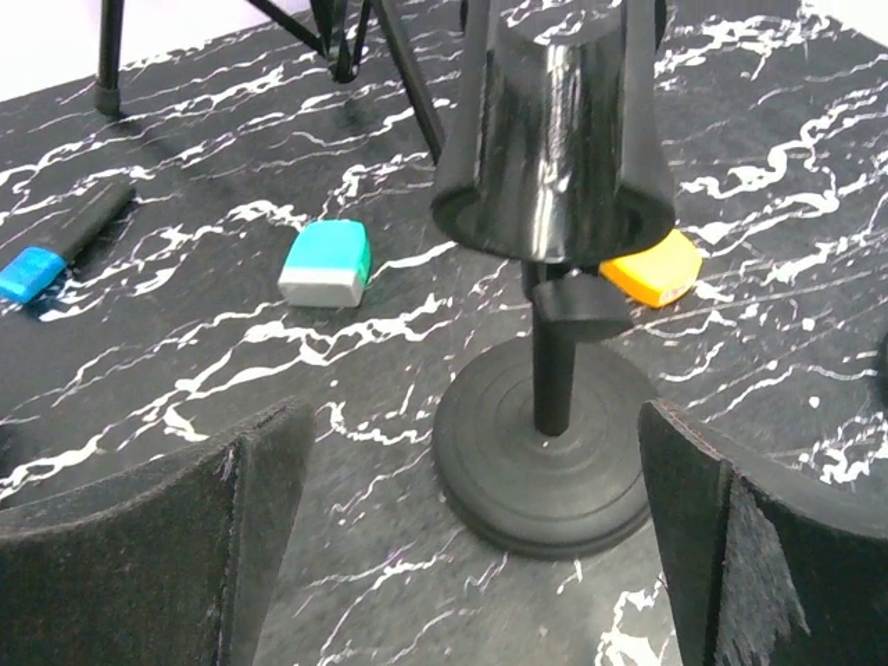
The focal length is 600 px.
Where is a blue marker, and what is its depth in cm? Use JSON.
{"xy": [31, 271], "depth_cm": 35.3}
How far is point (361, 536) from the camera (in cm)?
26.7
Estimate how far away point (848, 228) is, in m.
0.361
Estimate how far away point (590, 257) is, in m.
0.115
